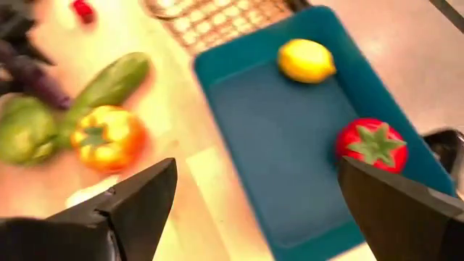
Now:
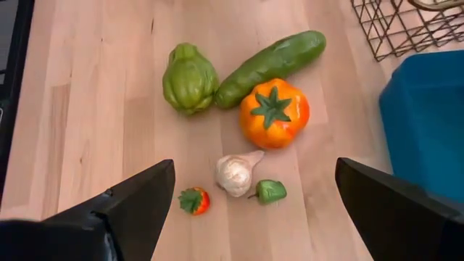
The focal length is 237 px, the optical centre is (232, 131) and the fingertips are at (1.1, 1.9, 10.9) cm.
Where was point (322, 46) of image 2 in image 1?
[147, 63]
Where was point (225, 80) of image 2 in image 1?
[62, 122]
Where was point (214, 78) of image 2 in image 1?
[48, 123]
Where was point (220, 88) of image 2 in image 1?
[60, 130]
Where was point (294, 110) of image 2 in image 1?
[117, 130]
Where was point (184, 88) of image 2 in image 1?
[9, 144]
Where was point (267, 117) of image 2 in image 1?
[93, 145]
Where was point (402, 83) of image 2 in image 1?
[204, 80]
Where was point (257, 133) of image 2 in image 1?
[90, 161]
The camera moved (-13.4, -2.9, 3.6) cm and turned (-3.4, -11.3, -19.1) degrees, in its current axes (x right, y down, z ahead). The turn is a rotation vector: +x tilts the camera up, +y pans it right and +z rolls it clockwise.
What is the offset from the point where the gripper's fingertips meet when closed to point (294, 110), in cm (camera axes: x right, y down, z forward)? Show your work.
In image 1: (117, 130)
Lens distortion: small
Corrected for the turn = (117, 130) rotated by (3.4, 11.3, 19.1) degrees = (177, 89)
Disparity in x = 177 - 294 = -117 px
Pixels from centre = 177 - 232 = -55 px
Depth = (focal length * move right - pixels from centre * move ahead) / disparity = (237 * (-13.4) - (-55) * 3.6) / (-117) = (-3175.8 - (-198)) / (-117) = -2977.8 / (-117) = 25.5 cm
Right of the camera = (x - centre x) * depth / focal length = (294 - 232) * 25.5 / 237 = 6.7 cm
Down from the camera = (y - centre y) * depth / focal length = (110 - 131) * 25.5 / 237 = -2.3 cm
From the fingertips = (right, down, depth) - fingertips = (6.7, -2.3, 25.5) - (1.1, 1.9, 10.9) = (5.6, -4.2, 14.6) cm
Between the fingers? no
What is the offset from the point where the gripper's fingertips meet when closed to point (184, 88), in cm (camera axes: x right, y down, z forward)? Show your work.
In image 1: (9, 144)
Lens distortion: small
Corrected for the turn = (9, 144) rotated by (3.4, 11.3, 19.1) degrees = (91, 73)
Disparity in x = 91 - 184 = -93 px
Pixels from centre = 91 - 232 = -141 px
Depth = (focal length * move right - pixels from centre * move ahead) / disparity = (237 * (-13.4) - (-141) * 3.6) / (-93) = (-3175.8 - (-507.6)) / (-93) = -2668.2 / (-93) = 28.7 cm
Right of the camera = (x - centre x) * depth / focal length = (184 - 232) * 28.7 / 237 = -5.8 cm
Down from the camera = (y - centre y) * depth / focal length = (88 - 131) * 28.7 / 237 = -5.2 cm
From the fingertips = (right, down, depth) - fingertips = (-5.8, -5.2, 28.7) - (1.1, 1.9, 10.9) = (-6.9, -7.1, 17.8) cm
Between the fingers? no
